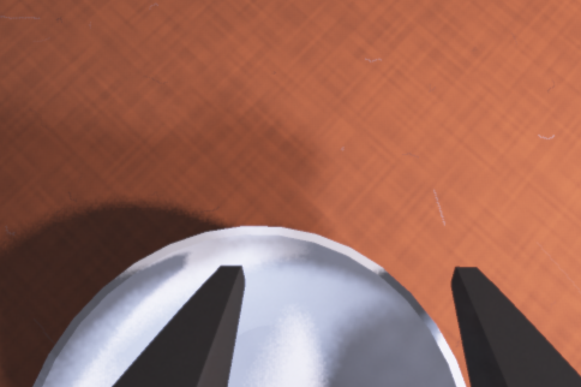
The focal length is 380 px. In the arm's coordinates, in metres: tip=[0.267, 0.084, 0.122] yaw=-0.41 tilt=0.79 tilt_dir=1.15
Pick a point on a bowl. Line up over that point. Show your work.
Bowl: at (292, 349)
Going straight down, the gripper lands at: (346, 266)
Offset right in the picture ≈ -0.024 m
Offset up in the picture ≈ -0.043 m
Picture right, in the arm's axes = (cos(yaw), sin(yaw)) = (cos(-0.41), sin(-0.41)) = (0.917, -0.399)
Picture up, in the arm's axes = (-sin(yaw), cos(yaw)) = (0.399, 0.917)
Move = offset right * picture right + offset up * picture up = -0.024 * (0.917, -0.399) + (-0.043) * (0.399, 0.917) = (-0.039, -0.030) m
New position = tip + move = (0.267, 0.084) + (-0.039, -0.030) = (0.228, 0.054) m
Length of the move = sqrt((-0.039)^2 + (-0.030)^2) = 0.049 m
Lined up before moving (within 0.02 m)? 0.049 >= 0.02, so no
